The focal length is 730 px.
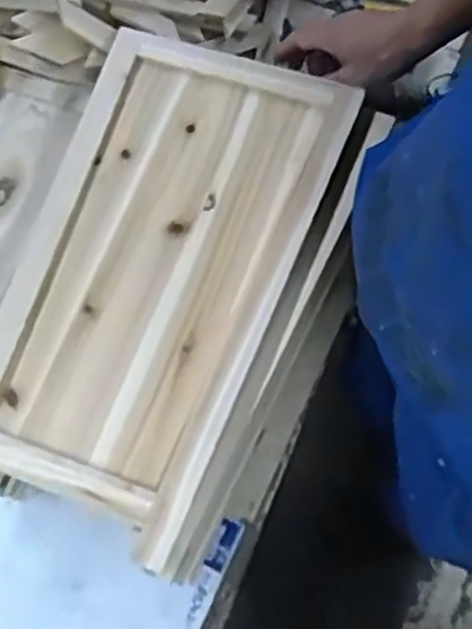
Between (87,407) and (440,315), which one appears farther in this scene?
(87,407)

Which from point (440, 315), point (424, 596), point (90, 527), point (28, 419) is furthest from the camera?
point (424, 596)

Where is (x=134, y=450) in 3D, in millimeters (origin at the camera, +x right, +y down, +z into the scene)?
(-81, 107, 606)

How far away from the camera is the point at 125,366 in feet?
2.072

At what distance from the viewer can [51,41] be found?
750 millimetres

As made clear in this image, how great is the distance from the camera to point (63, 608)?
28.87 inches

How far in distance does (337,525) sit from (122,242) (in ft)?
2.699

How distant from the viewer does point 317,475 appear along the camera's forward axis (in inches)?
50.21

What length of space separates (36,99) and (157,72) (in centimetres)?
21.8

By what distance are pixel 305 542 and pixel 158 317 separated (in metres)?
0.784

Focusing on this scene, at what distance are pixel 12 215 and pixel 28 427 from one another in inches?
11.46

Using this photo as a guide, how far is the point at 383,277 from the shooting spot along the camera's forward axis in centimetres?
49.0

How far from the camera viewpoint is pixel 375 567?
1327mm

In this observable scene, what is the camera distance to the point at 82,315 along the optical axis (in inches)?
25.30

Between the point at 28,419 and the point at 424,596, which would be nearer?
the point at 28,419

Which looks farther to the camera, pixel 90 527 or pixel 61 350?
pixel 90 527

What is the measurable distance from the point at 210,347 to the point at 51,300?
148 mm

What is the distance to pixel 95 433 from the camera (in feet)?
2.013

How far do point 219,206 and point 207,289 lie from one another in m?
0.080

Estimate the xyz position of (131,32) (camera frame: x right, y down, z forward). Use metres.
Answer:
(-0.103, -0.279, 0.695)

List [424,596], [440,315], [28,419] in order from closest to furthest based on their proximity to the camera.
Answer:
[440,315]
[28,419]
[424,596]

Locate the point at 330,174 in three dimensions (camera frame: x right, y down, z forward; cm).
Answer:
(8.6, -12.8, 65.4)

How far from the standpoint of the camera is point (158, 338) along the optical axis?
2.082 feet
